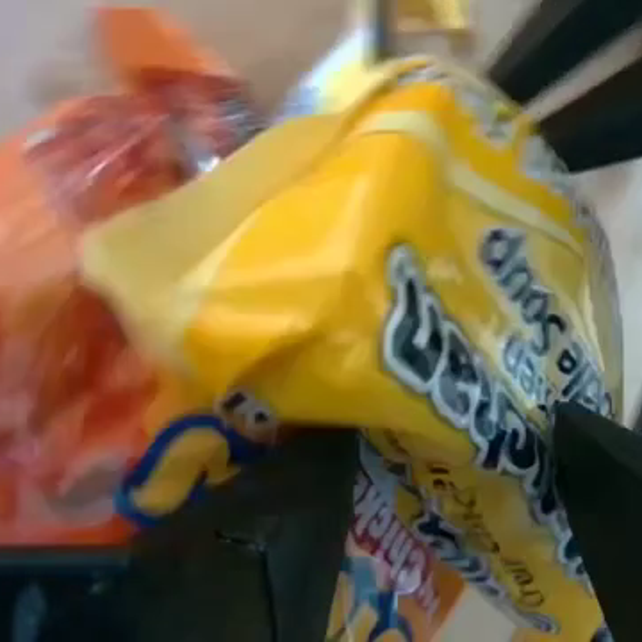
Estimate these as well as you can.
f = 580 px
Could you tell me the side and height adjustment to line the gripper up with the yellow Maruchan noodle packet near (364, 284) (mm)?
Jog 14 millimeters left and 37 millimeters up.
